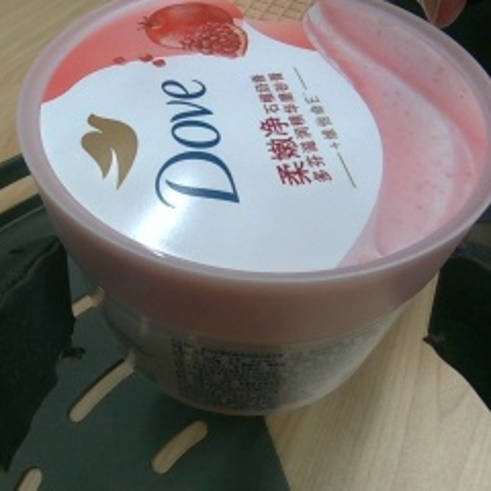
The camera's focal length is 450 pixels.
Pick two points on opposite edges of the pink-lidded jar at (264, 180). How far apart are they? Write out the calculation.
Physical span ~ 8.1 cm
Edge pixels: (75, 23), (407, 298)
Span in the image = sqrt((407 - 75)**2 + (298 - 23)**2) = 431 px
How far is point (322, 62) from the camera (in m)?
0.087
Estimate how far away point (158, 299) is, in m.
0.066
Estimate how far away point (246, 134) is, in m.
0.075
